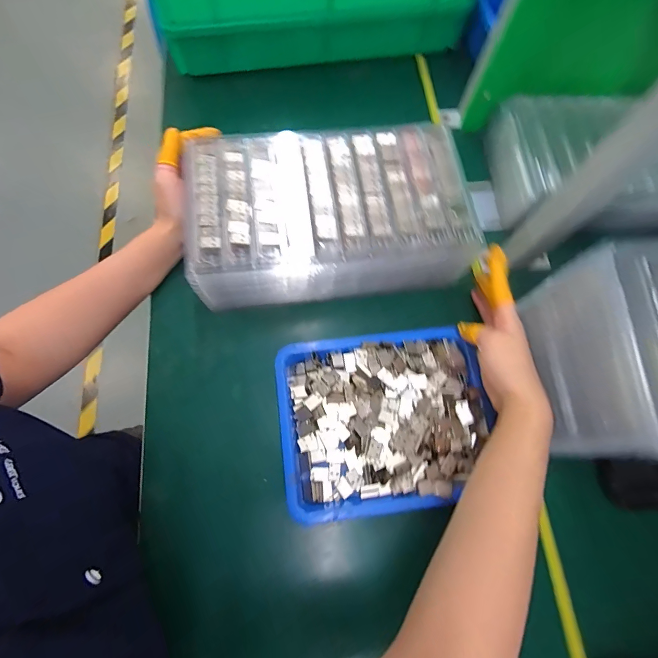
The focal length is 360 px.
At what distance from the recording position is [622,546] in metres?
0.46

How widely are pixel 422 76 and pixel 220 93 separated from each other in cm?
32.0

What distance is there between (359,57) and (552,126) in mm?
301

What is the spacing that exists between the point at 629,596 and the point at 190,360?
556 millimetres

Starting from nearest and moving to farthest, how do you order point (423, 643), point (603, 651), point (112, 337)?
point (423, 643) < point (603, 651) < point (112, 337)

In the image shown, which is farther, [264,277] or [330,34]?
[330,34]

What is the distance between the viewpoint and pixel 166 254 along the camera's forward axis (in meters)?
0.40

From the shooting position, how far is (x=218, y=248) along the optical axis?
0.35m

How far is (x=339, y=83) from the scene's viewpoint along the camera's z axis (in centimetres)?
58.5

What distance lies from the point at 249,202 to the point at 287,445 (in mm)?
247

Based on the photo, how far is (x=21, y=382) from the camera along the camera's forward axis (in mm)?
365

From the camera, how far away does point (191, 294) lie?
420mm

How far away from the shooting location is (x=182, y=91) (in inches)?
21.31

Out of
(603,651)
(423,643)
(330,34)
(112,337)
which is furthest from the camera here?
(112,337)

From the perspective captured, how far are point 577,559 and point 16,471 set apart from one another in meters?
0.61

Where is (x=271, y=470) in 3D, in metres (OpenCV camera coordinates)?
(-0.058, 0.144, 0.368)

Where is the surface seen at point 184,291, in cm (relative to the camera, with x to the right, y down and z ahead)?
(-16.9, -4.4, 42.2)

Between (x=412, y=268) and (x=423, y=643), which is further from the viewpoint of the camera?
(x=412, y=268)

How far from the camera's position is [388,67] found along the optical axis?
57.4 cm

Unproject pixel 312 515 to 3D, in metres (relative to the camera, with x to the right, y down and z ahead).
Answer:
(-0.016, 0.171, 0.334)

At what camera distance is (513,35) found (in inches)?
17.05

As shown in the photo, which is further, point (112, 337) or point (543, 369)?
point (112, 337)

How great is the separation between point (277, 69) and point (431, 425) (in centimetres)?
55.7
